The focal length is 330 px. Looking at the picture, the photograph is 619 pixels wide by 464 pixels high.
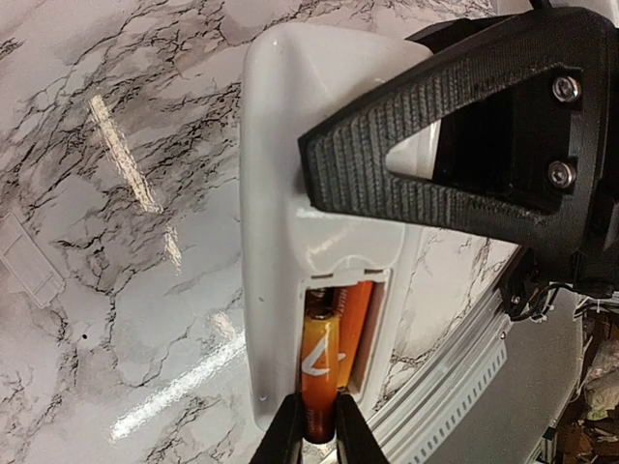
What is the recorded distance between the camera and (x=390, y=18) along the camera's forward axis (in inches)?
10.07

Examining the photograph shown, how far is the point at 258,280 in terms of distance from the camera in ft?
0.255

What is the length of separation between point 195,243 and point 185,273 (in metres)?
0.019

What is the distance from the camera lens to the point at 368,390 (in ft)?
0.337

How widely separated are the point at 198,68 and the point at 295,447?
0.208m

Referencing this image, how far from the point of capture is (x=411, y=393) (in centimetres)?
27.8

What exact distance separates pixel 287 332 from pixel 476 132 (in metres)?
0.080

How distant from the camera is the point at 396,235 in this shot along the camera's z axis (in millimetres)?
77

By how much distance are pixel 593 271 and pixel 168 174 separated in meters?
0.415

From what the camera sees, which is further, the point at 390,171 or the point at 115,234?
the point at 115,234

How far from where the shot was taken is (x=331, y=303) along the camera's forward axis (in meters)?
0.086

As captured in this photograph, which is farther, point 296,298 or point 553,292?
point 553,292

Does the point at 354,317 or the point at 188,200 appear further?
the point at 188,200

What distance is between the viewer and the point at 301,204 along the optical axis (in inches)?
2.68

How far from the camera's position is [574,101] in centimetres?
5.4

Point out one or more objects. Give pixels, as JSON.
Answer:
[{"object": "small white panel", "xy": [29, 259]}]

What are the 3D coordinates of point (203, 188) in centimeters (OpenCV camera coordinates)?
(-6.7, -3.0, 18.7)

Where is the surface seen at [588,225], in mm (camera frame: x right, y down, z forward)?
(76, -4, 69)
